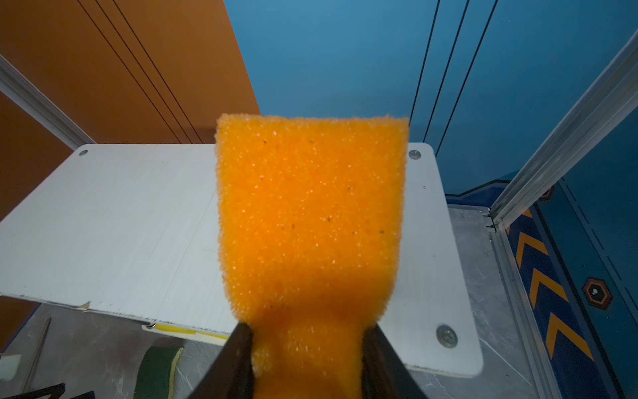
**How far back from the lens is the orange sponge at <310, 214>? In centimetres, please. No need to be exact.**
8 cm.

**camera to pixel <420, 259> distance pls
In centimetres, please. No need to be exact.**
18 cm.

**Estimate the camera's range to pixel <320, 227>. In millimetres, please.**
84 mm.

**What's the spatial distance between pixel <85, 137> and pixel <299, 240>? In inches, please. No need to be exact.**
37 in.

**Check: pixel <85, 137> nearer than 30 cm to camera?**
Nope.

